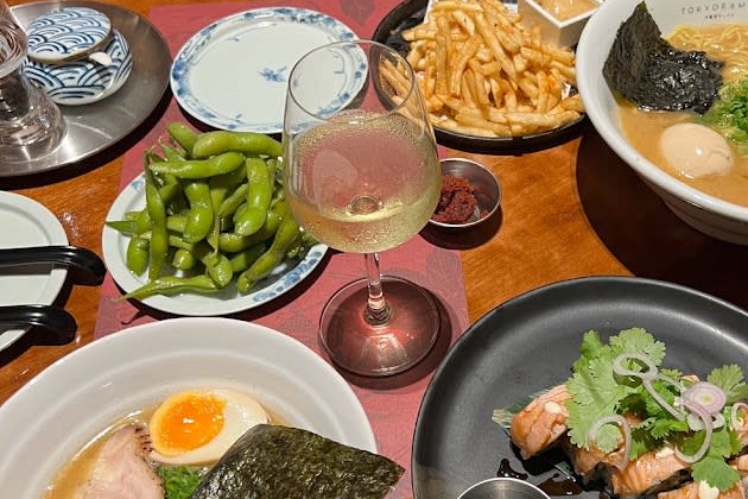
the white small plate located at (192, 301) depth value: 70.3 cm.
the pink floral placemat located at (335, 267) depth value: 74.2 cm.
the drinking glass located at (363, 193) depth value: 63.2 cm.
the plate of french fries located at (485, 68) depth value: 80.8 cm.
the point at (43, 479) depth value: 58.7 cm.
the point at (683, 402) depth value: 61.5 cm.
